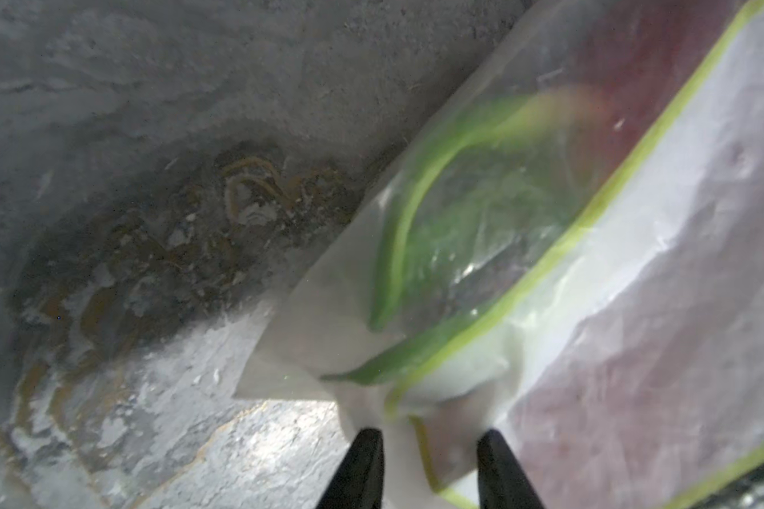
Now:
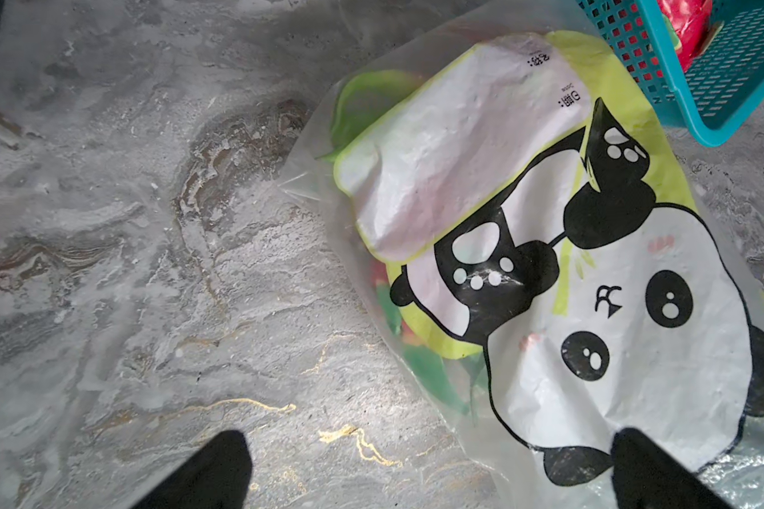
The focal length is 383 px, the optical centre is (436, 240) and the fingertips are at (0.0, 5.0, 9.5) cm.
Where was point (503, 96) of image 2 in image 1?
out of view
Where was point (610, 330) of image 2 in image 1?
out of view
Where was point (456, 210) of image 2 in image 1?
[695, 460]
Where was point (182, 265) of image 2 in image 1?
out of view
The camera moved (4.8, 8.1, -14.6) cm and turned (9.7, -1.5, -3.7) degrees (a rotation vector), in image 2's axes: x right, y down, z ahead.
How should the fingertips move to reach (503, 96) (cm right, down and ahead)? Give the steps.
Match in image 1: out of view, so can't triangulate
Depth ≈ 22.7 cm
Right of the camera ≈ 4.0 cm
Down from the camera ≈ -8.0 cm
From the fingertips = (right, down, depth) − fingertips = (4.0, -8.0, 22.7) − (0.0, 5.0, 9.5) = (4.0, -13.0, 13.2) cm
Would closing now pinch that exact spot? no
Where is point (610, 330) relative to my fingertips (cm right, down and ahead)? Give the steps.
Match in image 1: out of view, so can't triangulate
Depth ≈ 21.5 cm
Right of the camera ≈ 9.8 cm
Down from the camera ≈ 4.7 cm
From the fingertips = (right, down, depth) − fingertips = (9.8, 4.7, 21.5) − (0.0, 5.0, 9.5) = (9.8, -0.3, 12.0) cm
Would closing now pinch that exact spot? no
